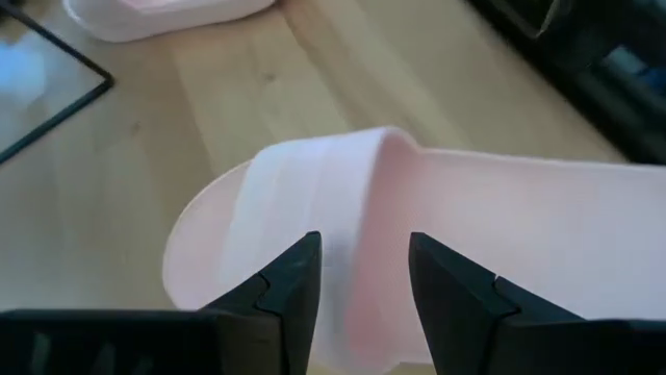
Give me the depth of the point at <487, 238>. Roughly is fine.
=> Roughly 15 centimetres from the viewpoint.
Depth of the point at <484, 130> from the viewer? Roughly is fine.
=> Roughly 18 centimetres from the viewpoint.
At what distance from the camera does the point at <189, 46> appear? Roughly is fine.
=> Looks like 28 centimetres.
Give me the depth of the point at <633, 298>. Roughly is fine.
=> The depth is 13 centimetres.
